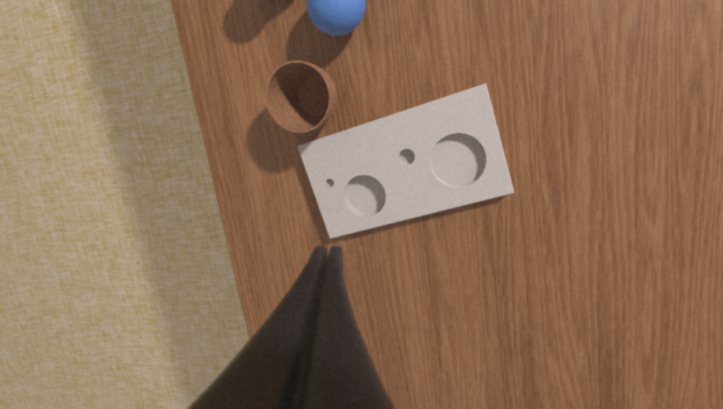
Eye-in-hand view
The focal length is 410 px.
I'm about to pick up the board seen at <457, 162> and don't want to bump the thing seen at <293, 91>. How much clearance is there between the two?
Approximately 10 mm.

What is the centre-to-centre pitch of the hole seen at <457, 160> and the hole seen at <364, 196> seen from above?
Approximately 74 mm.

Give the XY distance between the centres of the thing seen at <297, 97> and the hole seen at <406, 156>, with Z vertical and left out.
Approximately 84 mm.

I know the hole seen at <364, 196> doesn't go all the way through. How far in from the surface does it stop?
Approximately 10 mm.

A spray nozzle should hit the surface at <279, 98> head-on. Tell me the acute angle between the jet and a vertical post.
Approximately 81 deg.

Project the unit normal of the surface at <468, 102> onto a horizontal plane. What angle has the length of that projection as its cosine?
Approximately 90 deg.

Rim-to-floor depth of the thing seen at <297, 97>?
Approximately 38 mm.

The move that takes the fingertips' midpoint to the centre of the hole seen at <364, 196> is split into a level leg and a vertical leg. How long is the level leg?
Approximately 46 mm.

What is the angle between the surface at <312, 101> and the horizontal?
Approximately 0 deg.

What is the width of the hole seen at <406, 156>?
Approximately 12 mm.

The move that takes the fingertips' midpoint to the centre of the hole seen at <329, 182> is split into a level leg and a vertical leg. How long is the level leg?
Approximately 66 mm.

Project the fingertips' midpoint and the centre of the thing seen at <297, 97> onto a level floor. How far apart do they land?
Approximately 86 mm.

